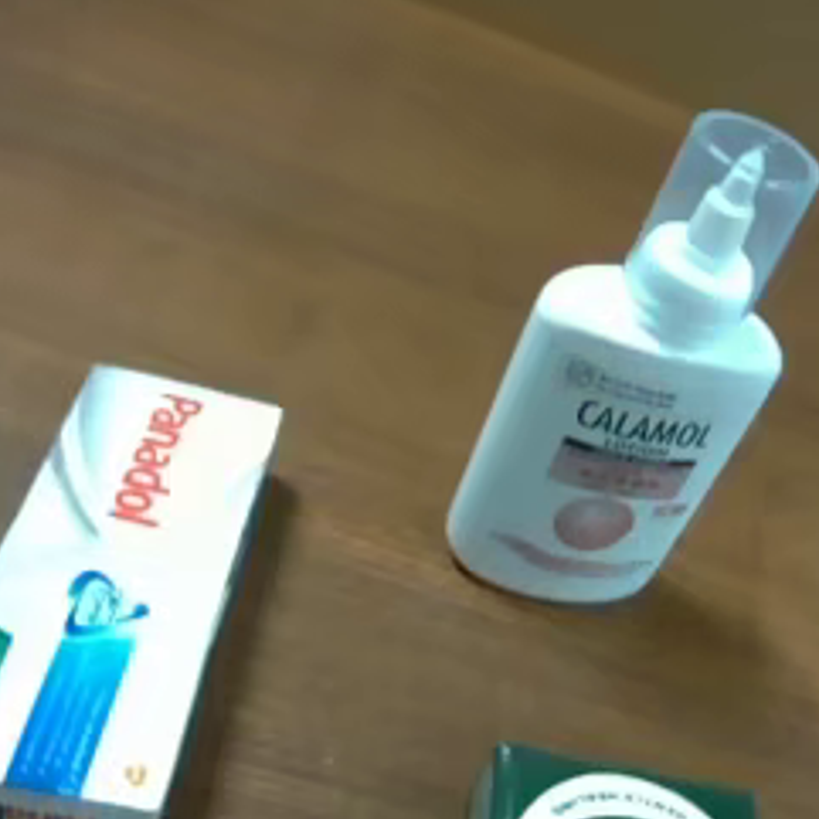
the small white bottle grip opening:
60mm
